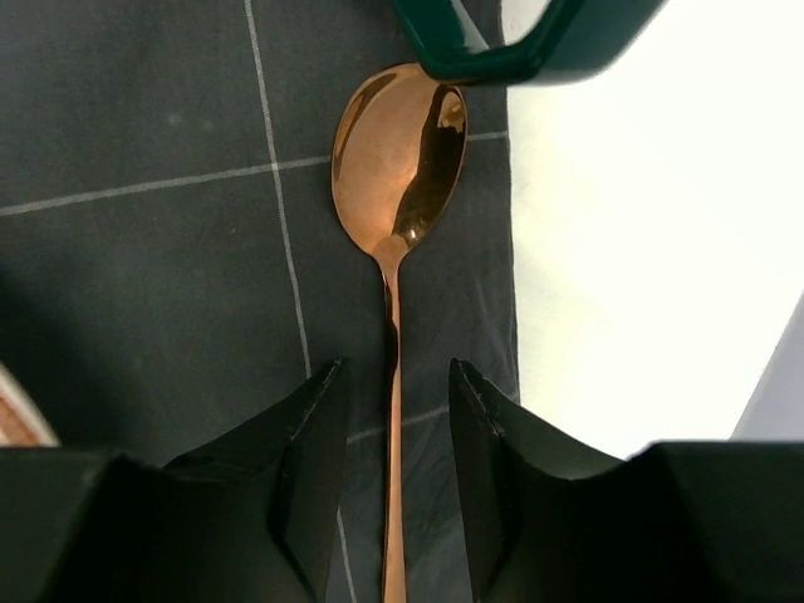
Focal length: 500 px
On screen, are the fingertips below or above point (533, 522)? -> Above.
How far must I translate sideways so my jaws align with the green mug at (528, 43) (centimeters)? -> 1.7 centimeters to the right.
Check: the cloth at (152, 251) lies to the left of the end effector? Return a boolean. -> True
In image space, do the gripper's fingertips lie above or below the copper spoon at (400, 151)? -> Below.
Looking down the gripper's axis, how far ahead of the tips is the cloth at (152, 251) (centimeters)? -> About 0.9 centimeters.
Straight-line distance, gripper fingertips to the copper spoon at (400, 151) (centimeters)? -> About 6.3 centimeters.
